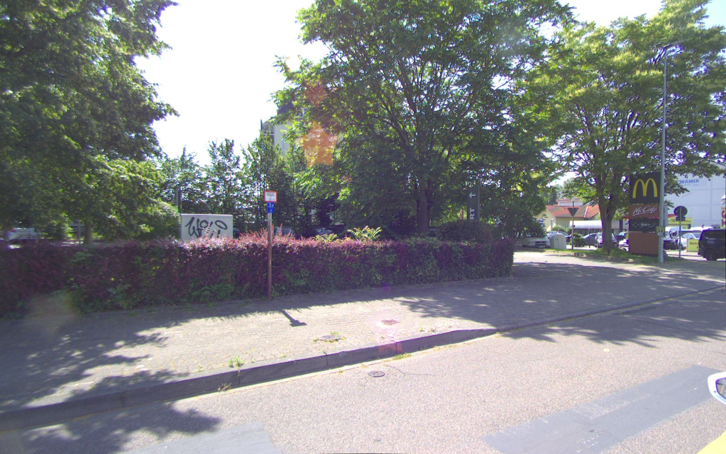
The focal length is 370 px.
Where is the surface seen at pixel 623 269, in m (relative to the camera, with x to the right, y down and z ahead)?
(10.02, 1.47, 14.48)

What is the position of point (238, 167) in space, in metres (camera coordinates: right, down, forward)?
(-9.98, -4.68, 29.15)

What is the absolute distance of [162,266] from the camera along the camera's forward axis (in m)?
6.33

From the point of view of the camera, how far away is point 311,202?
1115 inches

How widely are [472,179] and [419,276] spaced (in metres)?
7.64

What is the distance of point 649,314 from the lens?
23.6 feet

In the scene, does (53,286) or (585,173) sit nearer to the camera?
(53,286)

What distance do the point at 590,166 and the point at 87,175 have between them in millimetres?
22692

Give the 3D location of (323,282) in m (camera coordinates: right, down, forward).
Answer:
(-0.91, 1.10, 8.09)

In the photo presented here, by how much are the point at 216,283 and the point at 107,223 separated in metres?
3.19

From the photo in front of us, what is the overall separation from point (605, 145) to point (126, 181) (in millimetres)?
23969

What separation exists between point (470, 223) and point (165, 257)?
340 inches

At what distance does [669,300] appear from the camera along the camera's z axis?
28.9 ft

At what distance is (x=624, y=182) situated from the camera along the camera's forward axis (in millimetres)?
25184

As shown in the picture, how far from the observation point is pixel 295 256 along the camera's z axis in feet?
25.2

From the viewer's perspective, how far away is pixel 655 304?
834 cm

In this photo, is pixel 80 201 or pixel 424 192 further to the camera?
pixel 424 192

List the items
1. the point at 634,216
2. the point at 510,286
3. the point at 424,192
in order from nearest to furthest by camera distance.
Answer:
the point at 510,286
the point at 424,192
the point at 634,216

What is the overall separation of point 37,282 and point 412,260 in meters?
7.19

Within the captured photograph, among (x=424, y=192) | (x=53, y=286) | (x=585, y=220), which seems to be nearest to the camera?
(x=53, y=286)

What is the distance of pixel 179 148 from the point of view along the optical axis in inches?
1138

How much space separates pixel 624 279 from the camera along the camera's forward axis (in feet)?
38.7

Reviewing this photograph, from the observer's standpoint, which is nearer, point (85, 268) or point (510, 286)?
point (85, 268)
